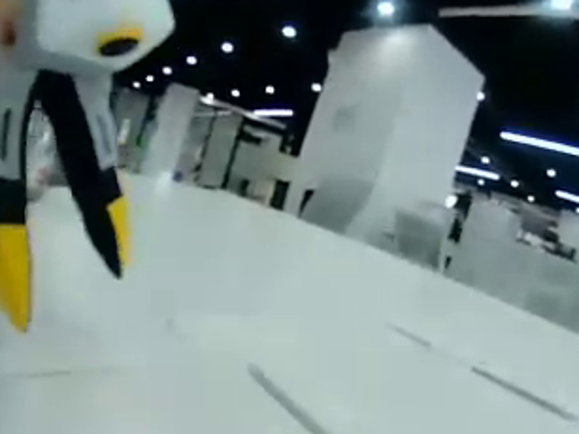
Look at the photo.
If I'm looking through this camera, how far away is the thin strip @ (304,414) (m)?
about 0.202 metres
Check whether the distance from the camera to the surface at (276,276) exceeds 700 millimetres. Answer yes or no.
no
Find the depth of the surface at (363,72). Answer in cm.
about 327.3 centimetres
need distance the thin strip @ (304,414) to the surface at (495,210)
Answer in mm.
about 2401 millimetres
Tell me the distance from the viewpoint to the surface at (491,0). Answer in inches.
about 97.5 inches
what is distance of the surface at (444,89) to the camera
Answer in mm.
about 3159 millimetres
